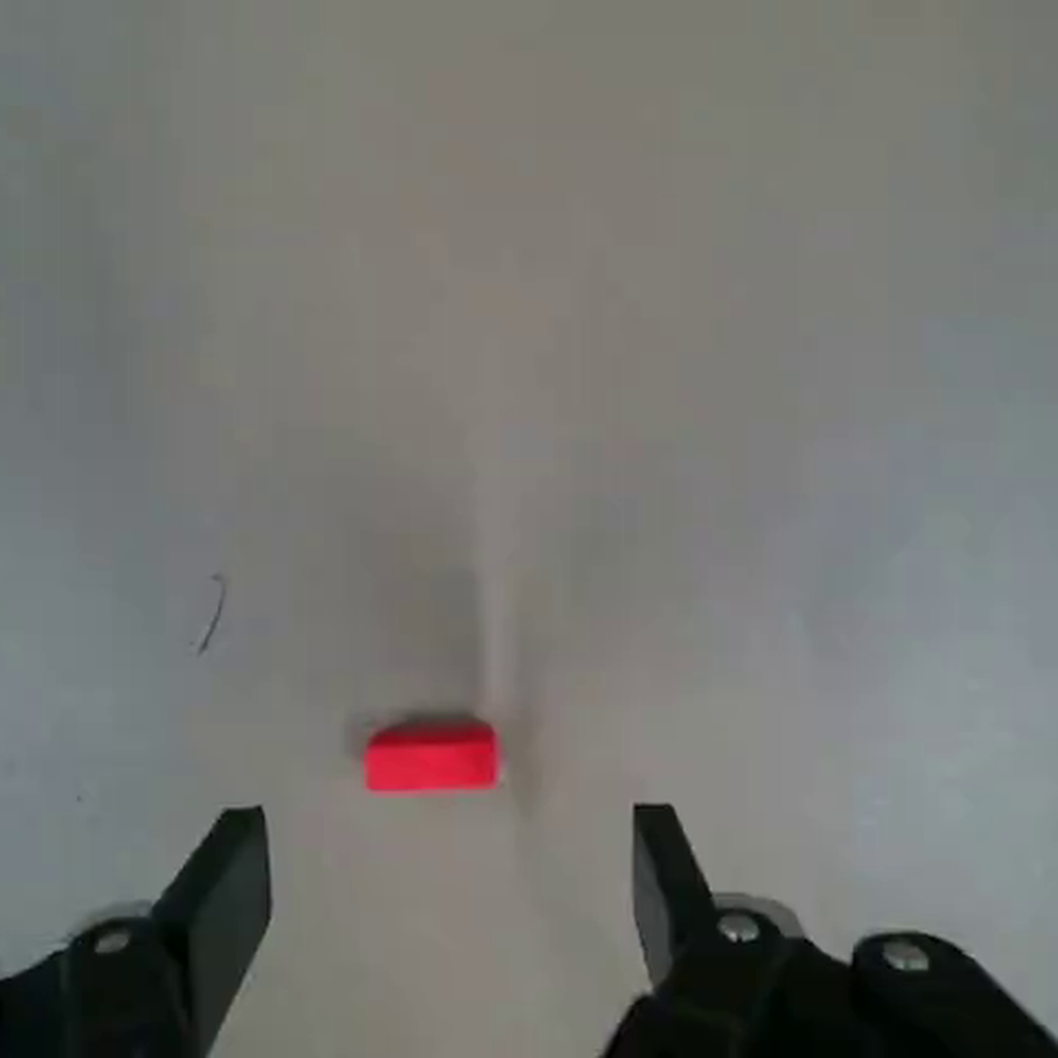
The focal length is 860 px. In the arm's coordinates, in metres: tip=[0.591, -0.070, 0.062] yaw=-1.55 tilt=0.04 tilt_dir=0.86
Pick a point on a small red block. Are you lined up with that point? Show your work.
Small red block: at (419, 754)
Spot straight below the gripper: (473, 745)
Error right in the picture ≈ -0.013 m
Error up in the picture ≈ -0.003 m
Picture right, in the arm's axes = (cos(yaw), sin(yaw)) = (cos(-1.55), sin(-1.55)) = (0.021, -1.000)
Picture up, in the arm's axes = (-sin(yaw), cos(yaw)) = (1.000, 0.021)
Move = error right × picture right + error up × picture up = -0.013 × (0.021, -1.000) + (-0.003) × (1.000, 0.021) = (-0.003, 0.013) m
Target = tip + move = (0.591, -0.070) + (-0.003, 0.013) = (0.588, -0.057) m
Length of the move = √((-0.003)² + 0.013²) = 0.013 m
Lined up (within 0.02 m)? 0.013 < 0.02, so yes
